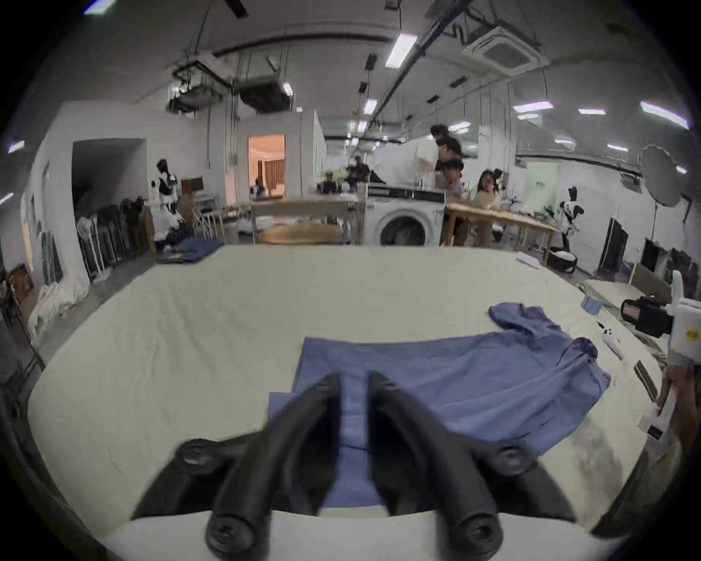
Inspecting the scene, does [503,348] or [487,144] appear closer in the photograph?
[503,348]

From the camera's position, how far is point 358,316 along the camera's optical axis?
450 millimetres

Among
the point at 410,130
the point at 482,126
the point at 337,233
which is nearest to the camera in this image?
the point at 337,233

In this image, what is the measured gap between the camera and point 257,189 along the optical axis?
3.016 meters

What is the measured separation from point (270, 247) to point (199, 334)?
601mm

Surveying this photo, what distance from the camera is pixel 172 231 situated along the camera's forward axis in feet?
8.082

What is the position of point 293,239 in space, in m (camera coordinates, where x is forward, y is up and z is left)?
(1.548, 0.323, 0.445)

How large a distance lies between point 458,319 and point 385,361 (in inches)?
8.98

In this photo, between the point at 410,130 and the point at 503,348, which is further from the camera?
the point at 410,130

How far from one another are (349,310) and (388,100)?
7.350 meters

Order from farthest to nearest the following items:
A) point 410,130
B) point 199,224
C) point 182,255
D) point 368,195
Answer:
point 410,130 → point 199,224 → point 368,195 → point 182,255

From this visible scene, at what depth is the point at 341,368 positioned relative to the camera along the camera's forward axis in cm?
31.1

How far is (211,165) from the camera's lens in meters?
4.290

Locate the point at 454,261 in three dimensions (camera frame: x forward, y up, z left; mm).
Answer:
(808, 84, -437)

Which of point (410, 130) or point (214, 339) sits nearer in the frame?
point (214, 339)

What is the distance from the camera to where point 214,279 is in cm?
56.7

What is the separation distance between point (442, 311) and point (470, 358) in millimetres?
166

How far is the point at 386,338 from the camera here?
0.386m

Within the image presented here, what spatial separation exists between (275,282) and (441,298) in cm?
46.4

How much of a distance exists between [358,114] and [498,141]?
5.033 m

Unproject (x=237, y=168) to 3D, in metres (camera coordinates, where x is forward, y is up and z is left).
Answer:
(5.027, 3.345, 3.366)

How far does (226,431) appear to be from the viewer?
0.193 m

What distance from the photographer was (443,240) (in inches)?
61.90
